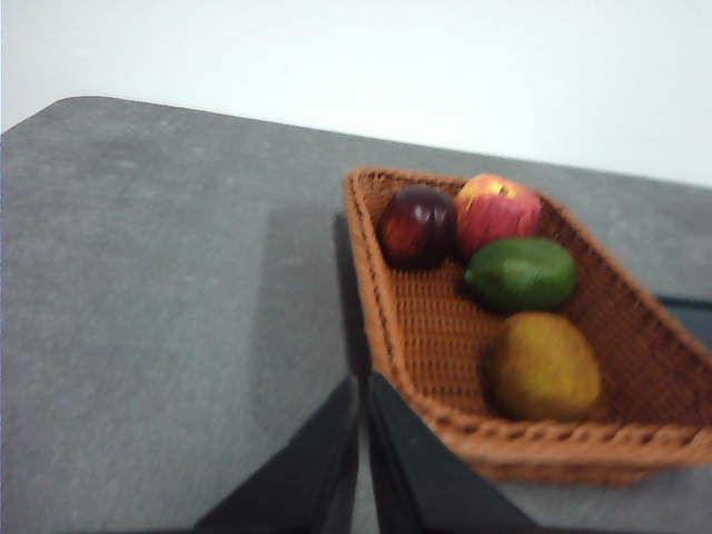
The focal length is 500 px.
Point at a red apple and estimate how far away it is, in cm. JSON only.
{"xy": [496, 213], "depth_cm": 38.7}
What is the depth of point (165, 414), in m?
0.26
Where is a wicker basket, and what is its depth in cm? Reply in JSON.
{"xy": [384, 323], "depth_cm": 25.2}
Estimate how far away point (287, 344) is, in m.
0.32
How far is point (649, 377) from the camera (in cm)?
29.8
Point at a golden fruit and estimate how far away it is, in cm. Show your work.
Position in the image: (544, 366)
Edge pixels: (484, 364), (598, 368)
Apparent span = sqrt((598 - 484)^2 + (368 - 364)^2) = 114 px
Physical span ≈ 6.0 cm
Distance = focal length * physical span / apparent span = 500 * 6.0 / 114 = 26.3 cm
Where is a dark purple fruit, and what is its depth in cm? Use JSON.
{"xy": [417, 226], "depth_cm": 37.5}
